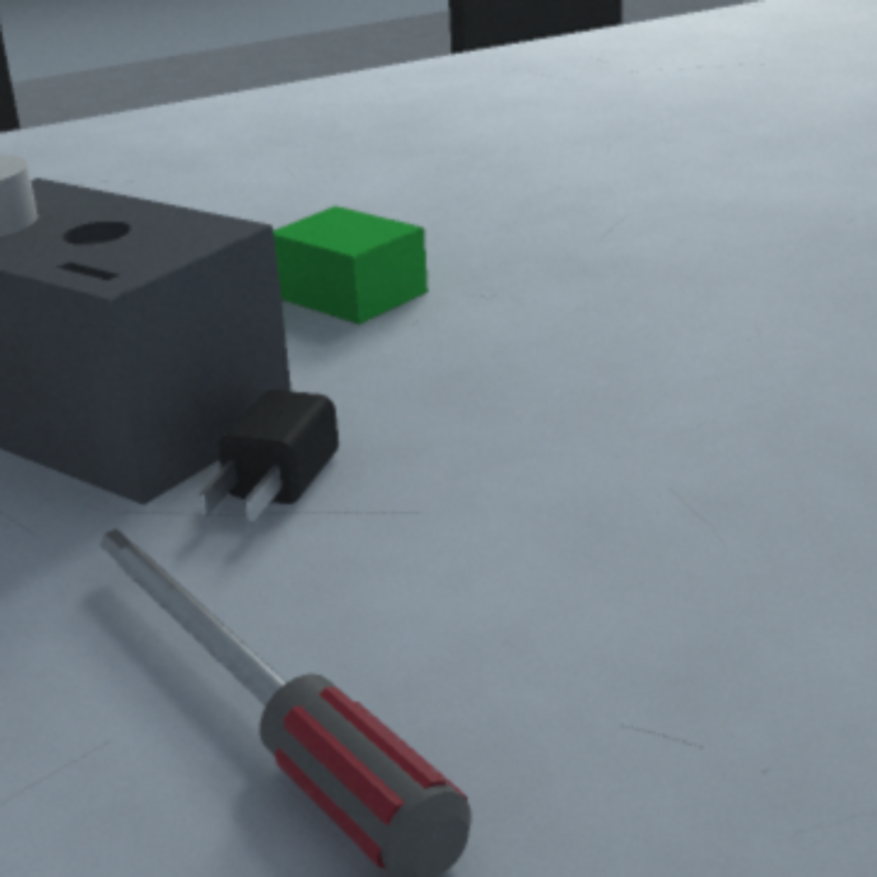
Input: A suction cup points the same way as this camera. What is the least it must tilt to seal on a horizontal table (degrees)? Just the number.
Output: 62
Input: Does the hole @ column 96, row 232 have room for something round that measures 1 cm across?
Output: yes
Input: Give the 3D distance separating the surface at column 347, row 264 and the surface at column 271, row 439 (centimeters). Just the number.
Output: 12
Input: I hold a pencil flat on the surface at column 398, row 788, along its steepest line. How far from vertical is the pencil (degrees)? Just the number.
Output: 83
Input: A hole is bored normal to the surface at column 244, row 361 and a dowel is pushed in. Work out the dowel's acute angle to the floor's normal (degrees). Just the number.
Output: 90
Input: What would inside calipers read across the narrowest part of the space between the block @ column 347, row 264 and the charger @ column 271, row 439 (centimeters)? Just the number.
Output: 8
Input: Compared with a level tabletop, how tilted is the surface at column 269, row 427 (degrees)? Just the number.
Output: 1
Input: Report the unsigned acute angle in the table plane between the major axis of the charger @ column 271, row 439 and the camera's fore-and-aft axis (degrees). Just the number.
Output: 20
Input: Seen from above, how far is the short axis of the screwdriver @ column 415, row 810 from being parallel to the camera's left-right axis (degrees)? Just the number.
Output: 36
